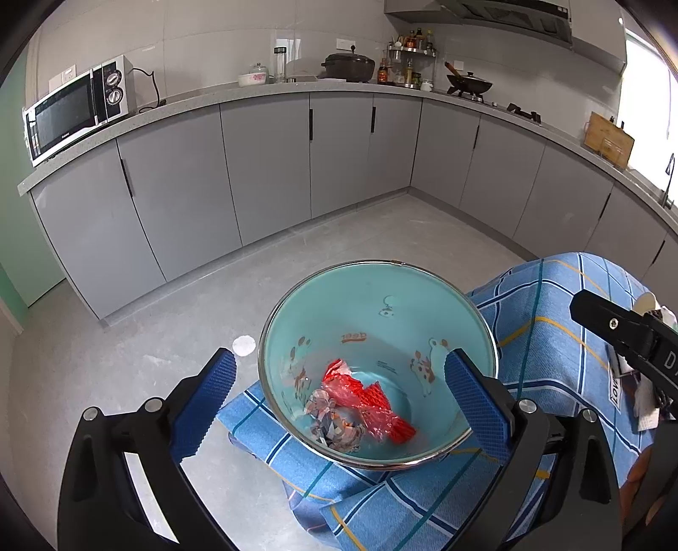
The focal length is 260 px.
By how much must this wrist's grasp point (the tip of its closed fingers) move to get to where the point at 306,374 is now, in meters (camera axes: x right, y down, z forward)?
(-0.045, 0.095, 0.208)

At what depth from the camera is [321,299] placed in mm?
298

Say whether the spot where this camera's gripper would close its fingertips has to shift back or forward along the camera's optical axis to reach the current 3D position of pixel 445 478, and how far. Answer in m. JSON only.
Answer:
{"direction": "forward", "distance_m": 0.039}

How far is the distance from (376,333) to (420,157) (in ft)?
5.172

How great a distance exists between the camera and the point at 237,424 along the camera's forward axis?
366 mm

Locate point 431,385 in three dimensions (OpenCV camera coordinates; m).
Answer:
(0.127, 0.147, 0.324)

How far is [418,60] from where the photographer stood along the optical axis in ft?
5.176

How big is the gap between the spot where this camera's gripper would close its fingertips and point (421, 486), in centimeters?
18.5

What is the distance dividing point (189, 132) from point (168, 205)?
281 millimetres

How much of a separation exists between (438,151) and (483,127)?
1.198ft

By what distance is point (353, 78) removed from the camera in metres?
1.167

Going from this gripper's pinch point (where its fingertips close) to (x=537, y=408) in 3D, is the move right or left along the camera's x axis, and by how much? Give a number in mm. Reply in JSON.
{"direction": "right", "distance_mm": 63}

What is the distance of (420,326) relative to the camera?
0.325 meters

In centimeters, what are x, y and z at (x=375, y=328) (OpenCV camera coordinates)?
(5.0, 7.0, 36.2)

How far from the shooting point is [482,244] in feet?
4.645

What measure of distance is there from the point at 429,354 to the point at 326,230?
1.168 metres

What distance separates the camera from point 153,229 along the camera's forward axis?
80.5 cm

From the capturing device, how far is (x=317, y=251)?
4.223 ft

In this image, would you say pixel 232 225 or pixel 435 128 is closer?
pixel 232 225

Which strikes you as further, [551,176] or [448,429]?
[551,176]

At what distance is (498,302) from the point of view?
335 mm

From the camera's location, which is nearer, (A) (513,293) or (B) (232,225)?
(A) (513,293)

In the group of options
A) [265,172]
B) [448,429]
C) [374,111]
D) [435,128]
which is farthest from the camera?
[435,128]

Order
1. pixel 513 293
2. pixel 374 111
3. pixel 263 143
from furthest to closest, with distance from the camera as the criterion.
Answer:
pixel 374 111
pixel 263 143
pixel 513 293

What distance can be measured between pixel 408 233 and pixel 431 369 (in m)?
1.215

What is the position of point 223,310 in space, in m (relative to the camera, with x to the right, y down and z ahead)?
(-0.470, 0.129, 0.987)

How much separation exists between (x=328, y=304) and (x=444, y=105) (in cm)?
155.7
